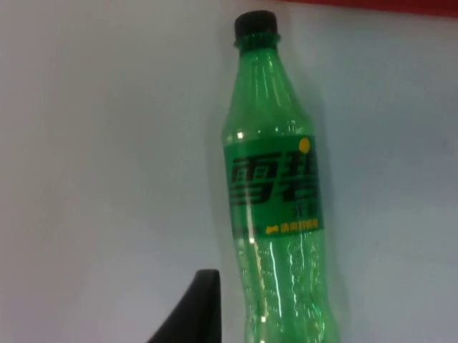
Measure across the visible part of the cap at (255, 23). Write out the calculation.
True size ≈ 2.8 cm
Edges: (235, 26), (276, 21)
Size in pixels = √((276 - 235)² + (26 - 21)²) = 41 px
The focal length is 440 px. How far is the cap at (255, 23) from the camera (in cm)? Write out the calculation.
Depth = focal length × true size / size in pixels = 440 × 2.8 / 41 = 30.0 cm
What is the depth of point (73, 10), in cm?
33.6
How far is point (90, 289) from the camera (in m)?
0.325
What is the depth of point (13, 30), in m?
0.337
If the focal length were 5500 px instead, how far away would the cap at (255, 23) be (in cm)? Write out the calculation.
Depth = focal length × true size / size in pixels = 5500 × 2.8 / 41 = 375.6 cm
